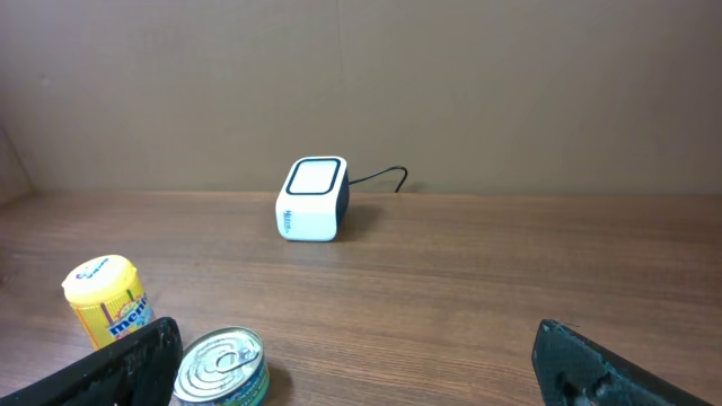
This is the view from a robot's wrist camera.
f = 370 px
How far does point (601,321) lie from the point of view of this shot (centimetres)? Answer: That's 33.4 cm.
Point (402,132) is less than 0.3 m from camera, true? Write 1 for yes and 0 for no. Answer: 0
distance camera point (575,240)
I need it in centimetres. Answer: Depth: 45.8 cm.
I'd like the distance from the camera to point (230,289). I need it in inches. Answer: Maybe 17.4 in.
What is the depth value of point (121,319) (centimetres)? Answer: Estimated at 32.9 cm.
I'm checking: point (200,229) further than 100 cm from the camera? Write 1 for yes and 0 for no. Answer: 0
